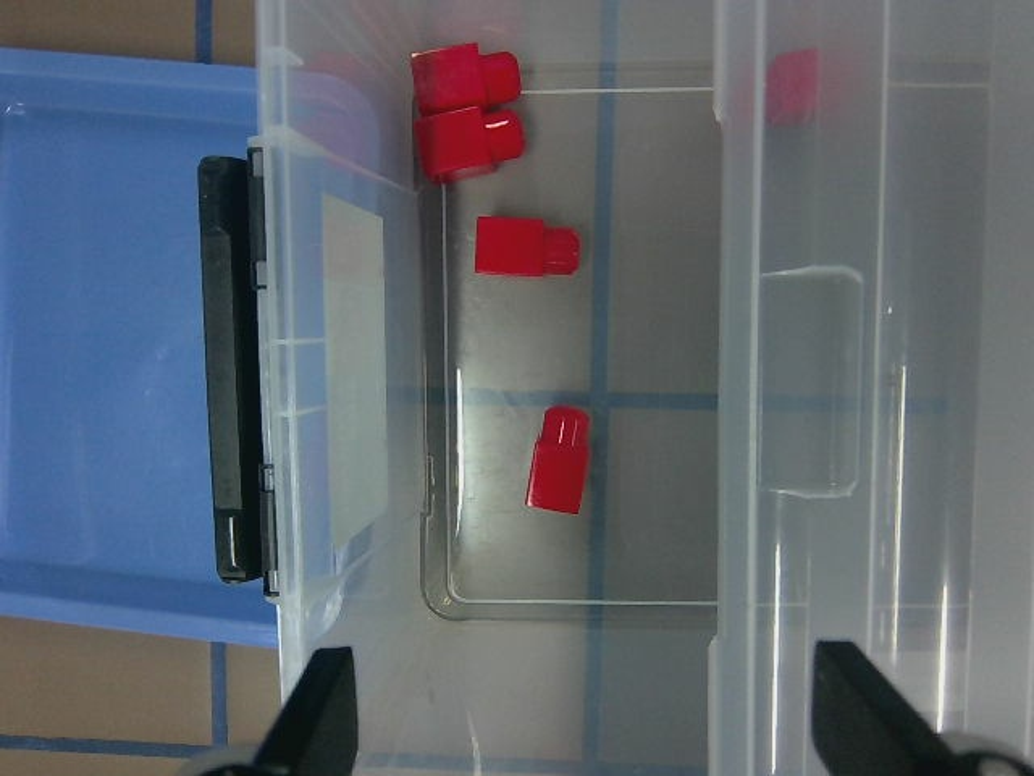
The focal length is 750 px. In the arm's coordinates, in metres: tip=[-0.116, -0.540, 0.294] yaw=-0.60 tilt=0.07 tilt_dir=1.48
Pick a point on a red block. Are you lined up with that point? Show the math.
Red block: pixel (561, 448)
Where the gripper would land: (563, 469)
Error right in the image ≈ -0.001 m
Error up in the image ≈ 0.012 m
Image right, in the arm's axes = (cos(yaw), sin(yaw)) = (cos(-0.60), sin(-0.60)) = (0.825, -0.565)
Image up, in the arm's axes = (-sin(yaw), cos(yaw)) = (0.565, 0.825)
Move = error right × image right + error up × image up = -0.001 × (0.825, -0.565) + 0.012 × (0.565, 0.825) = (0.006, 0.010) m
Target = tip + move = (-0.116, -0.540) + (0.006, 0.010) = (-0.110, -0.530) m
Distance to move = √(0.006² + 0.010²) = 0.012 m
Lined up (within 0.02 m)? 0.012 < 0.02, so yes
